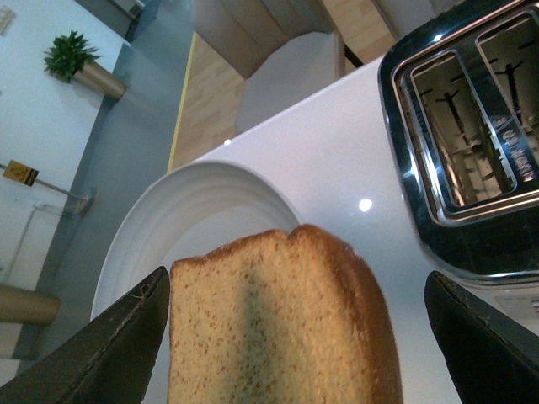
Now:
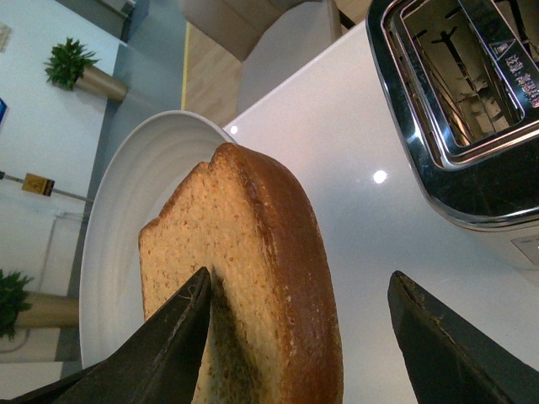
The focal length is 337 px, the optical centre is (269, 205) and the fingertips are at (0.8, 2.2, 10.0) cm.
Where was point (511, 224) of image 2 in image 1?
[496, 284]
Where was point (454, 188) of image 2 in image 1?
[448, 244]
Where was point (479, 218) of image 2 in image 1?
[467, 274]
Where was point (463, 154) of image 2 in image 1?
[458, 213]
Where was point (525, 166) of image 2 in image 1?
[513, 233]
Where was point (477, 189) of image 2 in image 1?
[469, 248]
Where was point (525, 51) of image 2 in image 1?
[518, 123]
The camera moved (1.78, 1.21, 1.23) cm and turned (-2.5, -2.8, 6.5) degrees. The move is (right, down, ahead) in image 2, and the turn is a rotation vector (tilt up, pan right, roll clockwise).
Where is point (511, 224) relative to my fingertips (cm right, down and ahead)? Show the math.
In image 1: (496, 284)
Lens distortion: small, but there's too little parallax to triangulate reliably
Depth ~ 18.2 cm
Right of the camera ~ 13.3 cm
Down from the camera ~ 1.0 cm
From the fingertips = (right, down, depth) - fingertips = (13.3, 1.0, 18.2) - (0.8, 2.2, 10.0) = (12.5, -1.2, 8.2) cm
Would closing now pinch that exact spot? no
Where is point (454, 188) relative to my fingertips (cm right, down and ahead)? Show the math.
In image 1: (448, 244)
Lens distortion: small
Without the rotation = (448, 244) rotated by (2.5, 2.8, -6.5) degrees = (472, 208)
Parallax in y = 208 - 188 = 20 px
Pixels from centre = 208 - 205 = 3 px
Depth = (focal length * move down - pixels from centre * move ahead) / parallax = (337 * 1.21 - 3 * 1.23) / 20 = (407.77 - 3.69) / 20 = 404.08 / 20 = 20.2 cm
Right of the camera = (x - centre x) * depth / focal length = (454 - 269) * 20.2 / 337 = 11.1 cm
Down from the camera = (y - centre y) * depth / focal length = (188 - 205) * 20.2 / 337 = -1.0 cm
From the fingertips = (right, down, depth) - fingertips = (11.1, -1.0, 20.2) - (0.8, 2.2, 10.0) = (10.3, -3.2, 10.2) cm
Would closing now pinch that exact spot? no
